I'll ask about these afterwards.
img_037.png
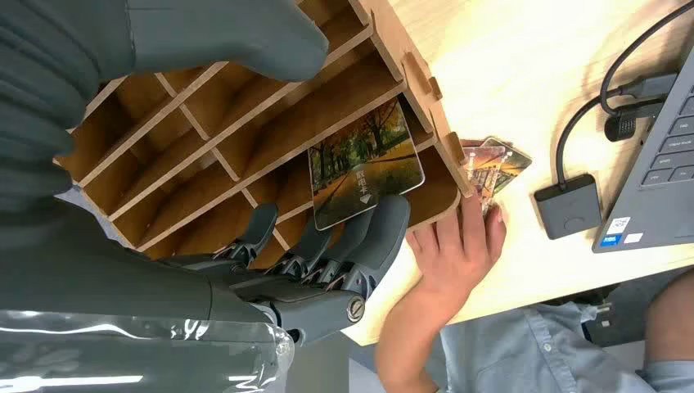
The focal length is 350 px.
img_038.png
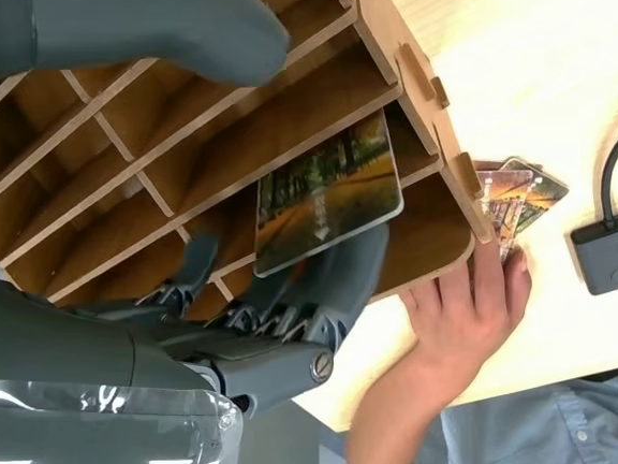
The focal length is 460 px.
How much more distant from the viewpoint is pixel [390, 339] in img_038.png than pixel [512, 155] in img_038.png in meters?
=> 0.136 m.
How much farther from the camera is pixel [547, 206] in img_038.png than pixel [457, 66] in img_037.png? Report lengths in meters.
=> 0.049 m.
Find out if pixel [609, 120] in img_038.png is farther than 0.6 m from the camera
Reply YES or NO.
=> NO.
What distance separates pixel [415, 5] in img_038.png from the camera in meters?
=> 0.237 m.
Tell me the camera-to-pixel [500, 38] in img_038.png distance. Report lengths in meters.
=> 0.245 m.
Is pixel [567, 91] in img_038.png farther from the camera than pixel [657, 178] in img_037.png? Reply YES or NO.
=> NO.
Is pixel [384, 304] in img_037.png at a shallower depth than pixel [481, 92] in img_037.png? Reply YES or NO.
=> NO.
